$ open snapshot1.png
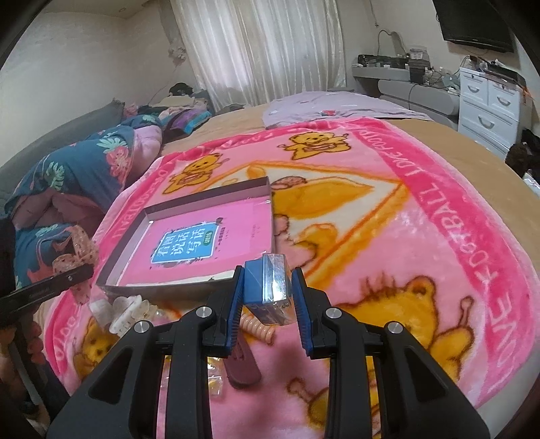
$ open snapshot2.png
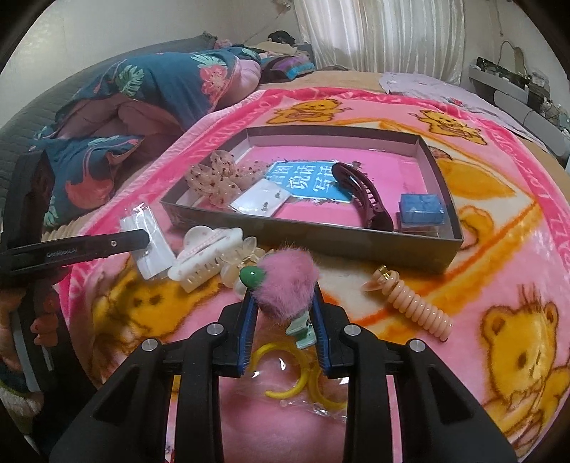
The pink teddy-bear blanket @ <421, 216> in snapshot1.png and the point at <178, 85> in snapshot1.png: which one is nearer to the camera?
The closer one is the pink teddy-bear blanket @ <421, 216> in snapshot1.png.

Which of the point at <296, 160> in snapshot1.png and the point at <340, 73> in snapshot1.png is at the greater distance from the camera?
I think the point at <340, 73> in snapshot1.png.

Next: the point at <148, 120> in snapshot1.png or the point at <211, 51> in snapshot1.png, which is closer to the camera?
The point at <148, 120> in snapshot1.png is nearer the lens.

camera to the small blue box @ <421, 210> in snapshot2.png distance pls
Around 16.8 cm.

